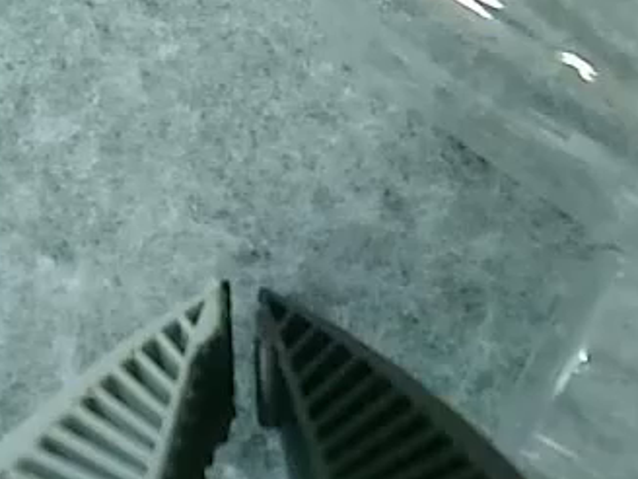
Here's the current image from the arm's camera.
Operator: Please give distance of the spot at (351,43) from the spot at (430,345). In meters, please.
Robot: 0.06 meters
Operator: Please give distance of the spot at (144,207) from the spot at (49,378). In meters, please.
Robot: 0.03 meters
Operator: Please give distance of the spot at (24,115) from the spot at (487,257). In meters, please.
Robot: 0.09 meters
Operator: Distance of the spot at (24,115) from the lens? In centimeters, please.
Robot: 16 centimeters
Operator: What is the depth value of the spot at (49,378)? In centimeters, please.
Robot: 15 centimeters
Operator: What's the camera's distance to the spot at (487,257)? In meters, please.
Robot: 0.16 meters
